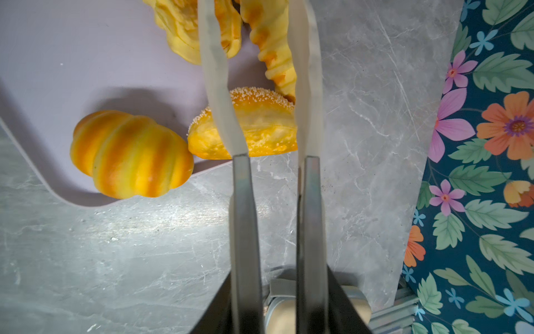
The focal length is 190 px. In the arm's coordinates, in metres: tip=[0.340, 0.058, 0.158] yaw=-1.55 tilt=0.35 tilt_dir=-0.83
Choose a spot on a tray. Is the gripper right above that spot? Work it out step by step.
Tray: pixel (88, 57)
Where the gripper would land: (246, 176)
Error right in the picture ≈ -0.131 m
Error up in the picture ≈ 0.114 m
Picture right, in the arm's axes = (cos(yaw), sin(yaw)) = (cos(-1.55), sin(-1.55)) = (0.021, -1.000)
Picture up, in the arm's axes = (-sin(yaw), cos(yaw)) = (1.000, 0.021)
Move = error right × picture right + error up × picture up = -0.131 × (0.021, -1.000) + 0.114 × (1.000, 0.021) = (0.111, 0.133) m
Target = tip + move = (0.340, 0.058) + (0.111, 0.133) = (0.451, 0.191) m
Distance to move = √(0.111² + 0.133²) = 0.173 m
Lined up (within 0.02 m)? 0.173 ≥ 0.02, so no
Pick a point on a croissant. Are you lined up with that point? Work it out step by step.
Croissant: pixel (136, 158)
Where the gripper would land: (246, 176)
Error right in the picture ≈ -0.088 m
Error up in the picture ≈ 0.039 m
Picture right, in the arm's axes = (cos(yaw), sin(yaw)) = (cos(-1.55), sin(-1.55)) = (0.021, -1.000)
Picture up, in the arm's axes = (-sin(yaw), cos(yaw)) = (1.000, 0.021)
Move = error right × picture right + error up × picture up = -0.088 × (0.021, -1.000) + 0.039 × (1.000, 0.021) = (0.037, 0.089) m
Target = tip + move = (0.340, 0.058) + (0.037, 0.089) = (0.377, 0.147) m
Distance to move = √(0.037² + 0.089²) = 0.096 m
Lined up (within 0.02 m)? 0.096 ≥ 0.02, so no
